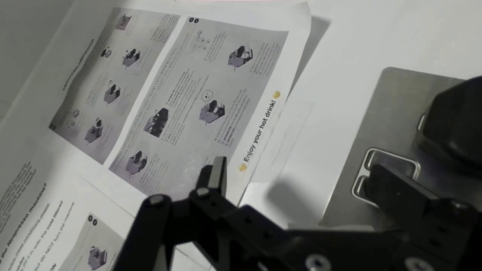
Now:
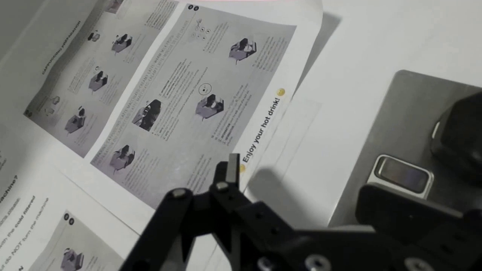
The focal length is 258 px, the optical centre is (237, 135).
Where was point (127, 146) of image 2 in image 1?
[140, 152]
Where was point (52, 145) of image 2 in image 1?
[74, 154]
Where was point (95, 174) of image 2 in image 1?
[113, 179]
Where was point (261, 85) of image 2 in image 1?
[258, 89]
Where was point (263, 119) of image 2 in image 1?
[261, 120]
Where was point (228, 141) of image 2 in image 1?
[230, 143]
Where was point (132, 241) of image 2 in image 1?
hidden
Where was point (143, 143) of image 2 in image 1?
[154, 148]
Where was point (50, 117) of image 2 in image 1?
[71, 129]
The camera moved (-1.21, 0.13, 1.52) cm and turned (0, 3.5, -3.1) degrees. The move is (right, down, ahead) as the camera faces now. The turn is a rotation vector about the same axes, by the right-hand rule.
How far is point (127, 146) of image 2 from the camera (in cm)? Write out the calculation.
Match in image 1: (140, 152)
Lens distortion: small
Corrected for the turn = (140, 152) rotated by (0, -3.5, 3.1) degrees = (121, 147)
Disparity in x = 121 - 127 = -6 px, too small to triangulate
Depth by eye ≈ 22.0 cm
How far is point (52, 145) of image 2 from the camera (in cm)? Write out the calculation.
Match in image 1: (74, 154)
Lens distortion: small
Corrected for the turn = (74, 154) rotated by (0, -3.5, 3.1) degrees = (50, 145)
Disparity in x = 50 - 52 = -2 px, too small to triangulate
Depth by eye ≈ 25.1 cm
